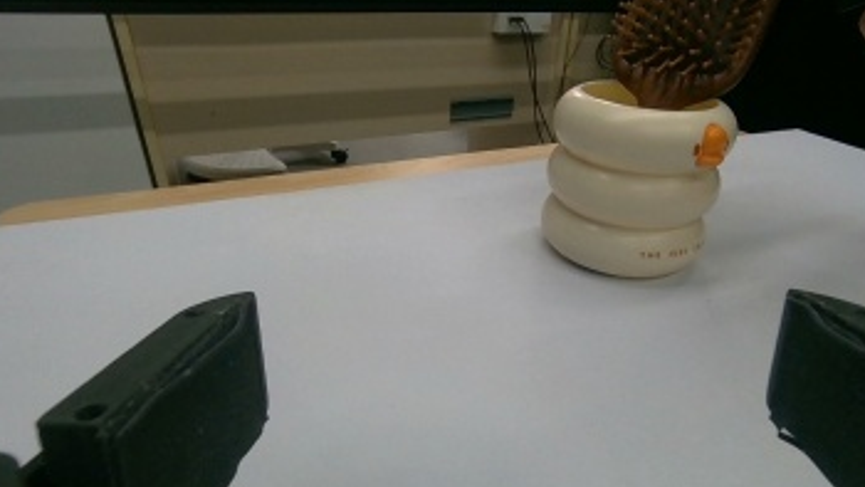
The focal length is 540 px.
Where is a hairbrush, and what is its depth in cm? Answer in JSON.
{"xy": [688, 25], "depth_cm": 29.0}
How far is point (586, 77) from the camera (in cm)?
169.2
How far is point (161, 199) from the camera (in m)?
0.447
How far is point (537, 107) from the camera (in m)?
1.685
